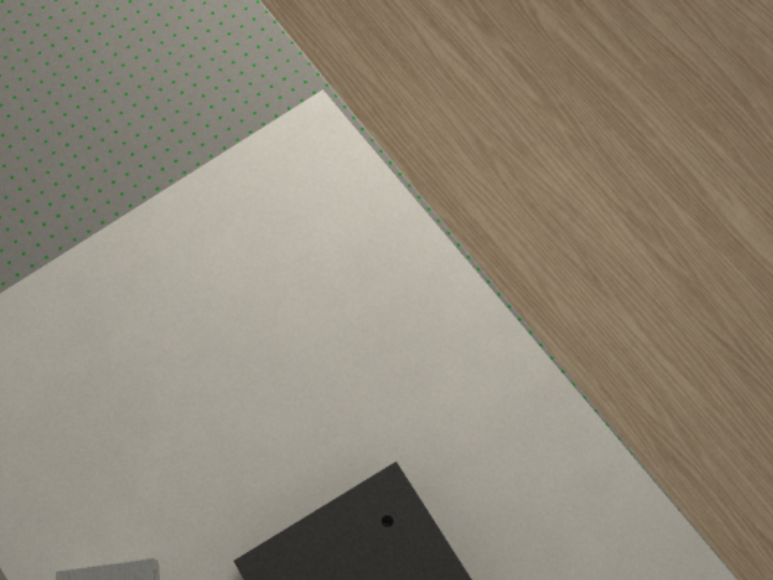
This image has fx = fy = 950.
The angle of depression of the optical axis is 68 degrees.
